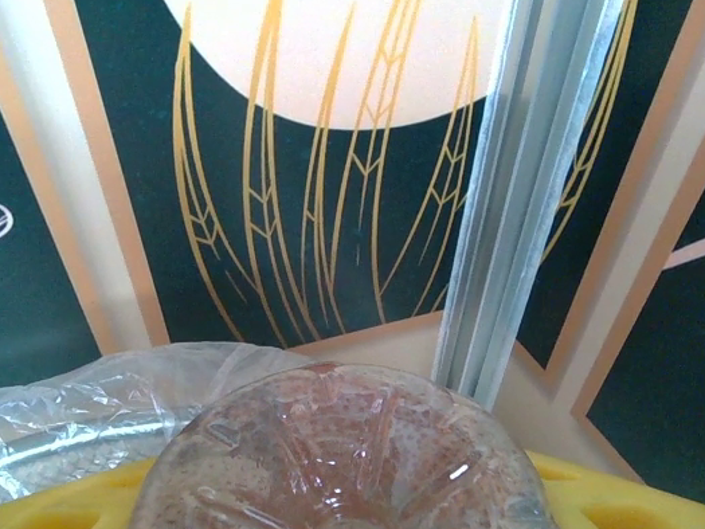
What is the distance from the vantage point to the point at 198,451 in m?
0.071

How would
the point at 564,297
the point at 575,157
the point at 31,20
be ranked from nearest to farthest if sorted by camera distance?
the point at 31,20, the point at 575,157, the point at 564,297

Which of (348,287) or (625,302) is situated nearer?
(625,302)

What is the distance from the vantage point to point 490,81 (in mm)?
314

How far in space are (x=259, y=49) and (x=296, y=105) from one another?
0.034m

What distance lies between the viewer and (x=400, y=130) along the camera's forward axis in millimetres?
312

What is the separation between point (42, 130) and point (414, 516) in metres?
0.245

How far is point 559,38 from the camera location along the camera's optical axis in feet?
0.932

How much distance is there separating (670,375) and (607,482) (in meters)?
0.255

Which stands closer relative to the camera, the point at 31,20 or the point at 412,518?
the point at 412,518

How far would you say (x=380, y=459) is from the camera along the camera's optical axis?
70 mm

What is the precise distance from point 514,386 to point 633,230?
0.178 m

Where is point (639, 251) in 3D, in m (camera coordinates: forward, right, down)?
(0.292, 0.154, -0.007)

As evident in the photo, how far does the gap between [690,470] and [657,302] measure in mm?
94

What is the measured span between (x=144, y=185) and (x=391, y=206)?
15.1 centimetres

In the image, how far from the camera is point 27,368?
309mm

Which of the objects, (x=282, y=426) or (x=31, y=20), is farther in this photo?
(x=31, y=20)

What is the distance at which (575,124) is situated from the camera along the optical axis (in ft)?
0.995

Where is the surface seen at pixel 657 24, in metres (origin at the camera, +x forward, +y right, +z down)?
(0.256, 0.141, -0.111)

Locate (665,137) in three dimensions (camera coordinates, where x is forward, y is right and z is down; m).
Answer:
(0.264, 0.150, -0.061)

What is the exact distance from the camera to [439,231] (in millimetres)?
374

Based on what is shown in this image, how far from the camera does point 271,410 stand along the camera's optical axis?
7.6 centimetres

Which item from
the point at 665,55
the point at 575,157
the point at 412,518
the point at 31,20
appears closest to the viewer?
the point at 412,518
